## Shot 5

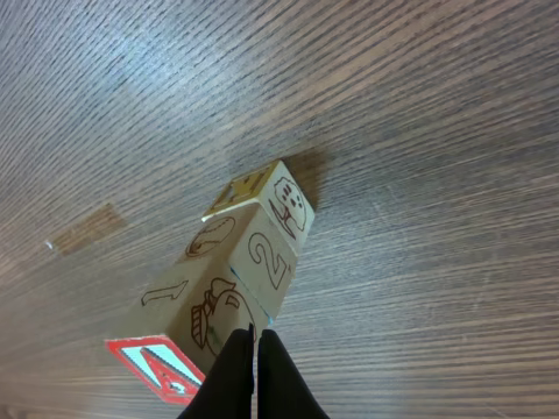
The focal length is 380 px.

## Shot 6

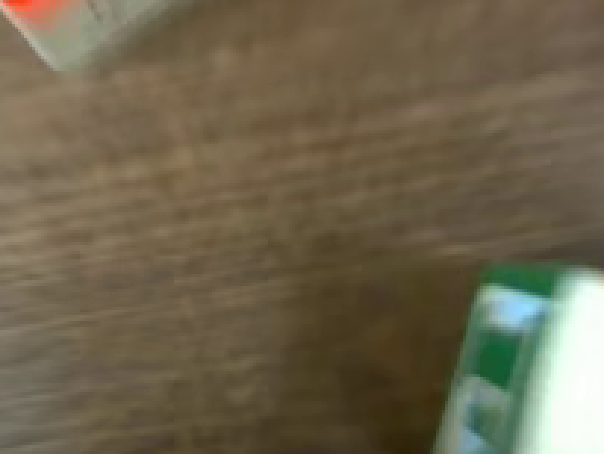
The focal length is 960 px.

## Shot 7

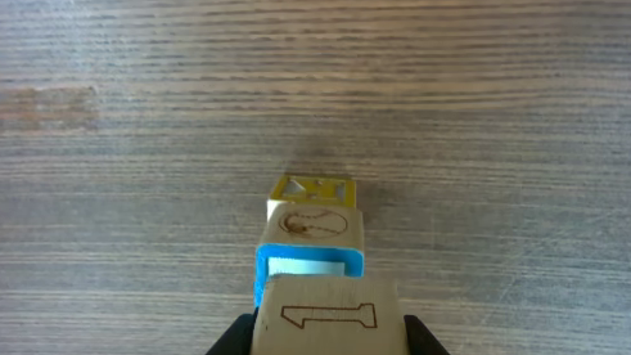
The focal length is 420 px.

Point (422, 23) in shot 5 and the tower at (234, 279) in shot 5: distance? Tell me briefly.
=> About 4 inches.
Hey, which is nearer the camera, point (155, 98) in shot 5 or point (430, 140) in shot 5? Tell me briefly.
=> Point (430, 140) in shot 5, by the look of it.
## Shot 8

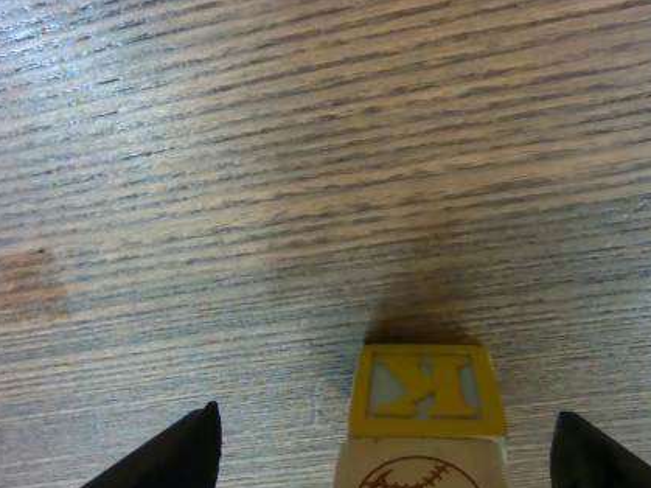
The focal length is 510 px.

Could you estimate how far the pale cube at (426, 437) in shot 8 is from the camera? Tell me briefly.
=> 3 inches from the camera.
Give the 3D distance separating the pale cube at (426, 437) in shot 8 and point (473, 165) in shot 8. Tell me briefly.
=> Straight line: 2 inches.
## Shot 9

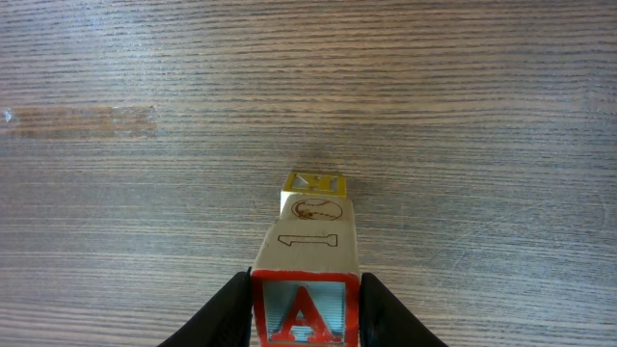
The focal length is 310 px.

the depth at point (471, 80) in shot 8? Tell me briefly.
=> 4 inches from the camera.
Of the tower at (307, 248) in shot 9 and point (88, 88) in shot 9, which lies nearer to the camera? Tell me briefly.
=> The tower at (307, 248) in shot 9 is nearer.
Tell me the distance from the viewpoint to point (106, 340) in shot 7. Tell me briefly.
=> That's 8 inches.
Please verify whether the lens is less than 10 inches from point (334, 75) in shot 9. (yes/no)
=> yes
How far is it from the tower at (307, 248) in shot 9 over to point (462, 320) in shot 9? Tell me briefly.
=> Around 6 inches.
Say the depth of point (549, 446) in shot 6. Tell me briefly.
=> Close to 4 inches.
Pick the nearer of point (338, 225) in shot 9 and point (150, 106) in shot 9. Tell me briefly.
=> Point (338, 225) in shot 9, it seems.
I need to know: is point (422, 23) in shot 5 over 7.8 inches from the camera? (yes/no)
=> no
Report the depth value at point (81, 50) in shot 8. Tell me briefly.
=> Roughly 4 inches.
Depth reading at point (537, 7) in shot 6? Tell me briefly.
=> 5 inches.
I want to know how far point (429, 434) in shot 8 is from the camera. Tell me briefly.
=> Point (429, 434) in shot 8 sits about 3 inches away.
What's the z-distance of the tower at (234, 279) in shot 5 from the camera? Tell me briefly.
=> That's 4 inches.
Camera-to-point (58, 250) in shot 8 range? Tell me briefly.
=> Estimated at 5 inches.
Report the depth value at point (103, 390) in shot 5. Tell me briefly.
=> 16 inches.
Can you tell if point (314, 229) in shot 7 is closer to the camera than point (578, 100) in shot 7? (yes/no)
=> yes
